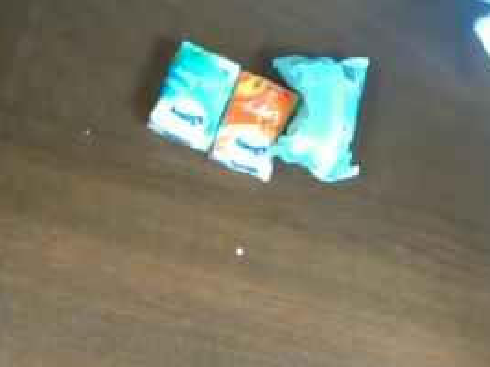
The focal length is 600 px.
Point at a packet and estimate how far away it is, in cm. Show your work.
Position in the image: (262, 104)
Opposite edges: (238, 171), (270, 82)
Size in the image = √((270 - 238)² + (171 - 82)²) = 95 px
True size ≈ 7.5 cm
Depth = focal length · true size / size in the image = 600 · 7.5 / 95 = 47.4 cm
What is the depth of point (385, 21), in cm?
55.6
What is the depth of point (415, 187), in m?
0.521
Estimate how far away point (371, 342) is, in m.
0.479
